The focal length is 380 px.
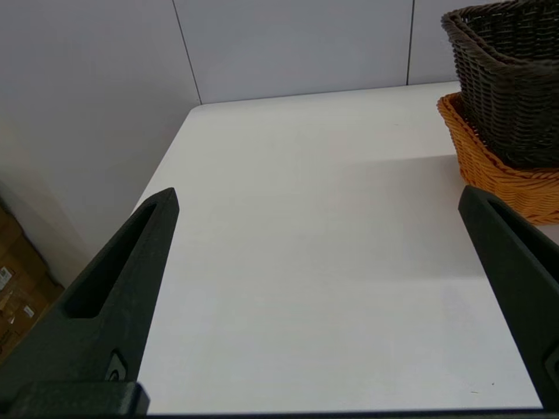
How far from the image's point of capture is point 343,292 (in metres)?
0.353

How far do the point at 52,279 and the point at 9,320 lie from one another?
0.525ft

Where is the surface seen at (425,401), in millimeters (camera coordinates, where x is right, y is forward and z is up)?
(108, 268, -141)

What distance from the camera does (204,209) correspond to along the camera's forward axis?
1.561ft

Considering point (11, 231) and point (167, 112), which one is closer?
point (167, 112)

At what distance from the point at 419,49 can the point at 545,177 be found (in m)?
0.426

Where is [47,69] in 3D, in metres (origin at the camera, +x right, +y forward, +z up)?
(-0.421, 0.700, 0.255)

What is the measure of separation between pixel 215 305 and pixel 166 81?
49.4cm

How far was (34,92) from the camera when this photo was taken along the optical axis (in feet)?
2.398

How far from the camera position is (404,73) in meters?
0.677

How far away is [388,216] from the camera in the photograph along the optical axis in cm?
42.6

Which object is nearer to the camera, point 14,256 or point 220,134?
point 220,134

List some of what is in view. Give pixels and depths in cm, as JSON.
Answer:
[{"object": "orange-tan basket", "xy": [548, 180], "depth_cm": 30.8}]

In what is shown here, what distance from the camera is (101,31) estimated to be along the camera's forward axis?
25.65 inches

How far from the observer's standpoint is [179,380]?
0.307 metres

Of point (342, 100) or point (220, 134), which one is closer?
point (220, 134)

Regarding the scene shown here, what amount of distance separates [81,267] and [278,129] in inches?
30.43

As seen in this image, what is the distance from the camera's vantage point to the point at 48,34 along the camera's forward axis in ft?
2.161
